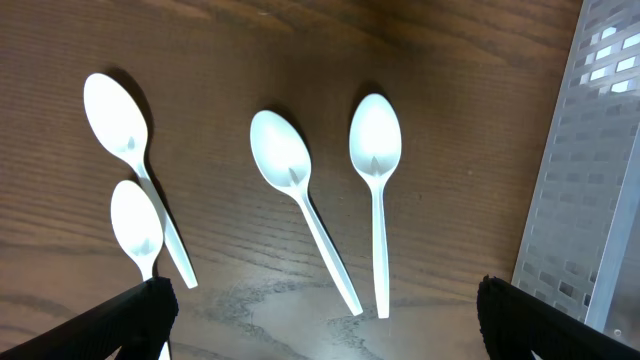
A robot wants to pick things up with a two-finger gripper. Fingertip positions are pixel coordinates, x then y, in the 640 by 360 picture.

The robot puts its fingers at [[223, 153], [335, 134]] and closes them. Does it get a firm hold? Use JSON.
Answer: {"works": true}

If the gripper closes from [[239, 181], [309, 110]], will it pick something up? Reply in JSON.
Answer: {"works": true}

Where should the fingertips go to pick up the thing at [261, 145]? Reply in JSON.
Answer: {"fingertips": [[246, 172], [320, 142]]}

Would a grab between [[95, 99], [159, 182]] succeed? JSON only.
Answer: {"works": false, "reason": "too_narrow"}

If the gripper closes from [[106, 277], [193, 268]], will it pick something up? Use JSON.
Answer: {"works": false, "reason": "slips"}

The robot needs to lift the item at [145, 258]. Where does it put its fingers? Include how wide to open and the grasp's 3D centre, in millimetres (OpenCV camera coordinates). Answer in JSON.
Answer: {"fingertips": [[78, 152], [177, 130]], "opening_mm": 77, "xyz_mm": [-144, -29, 239]}

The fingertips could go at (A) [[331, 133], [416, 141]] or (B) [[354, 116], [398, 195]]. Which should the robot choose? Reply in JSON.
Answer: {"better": "A", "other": "finger_hits_object"}

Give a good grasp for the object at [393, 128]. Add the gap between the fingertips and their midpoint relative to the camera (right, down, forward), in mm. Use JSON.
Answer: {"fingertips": [[335, 146], [412, 144]], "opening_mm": 57, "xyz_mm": [37, -26, 239]}

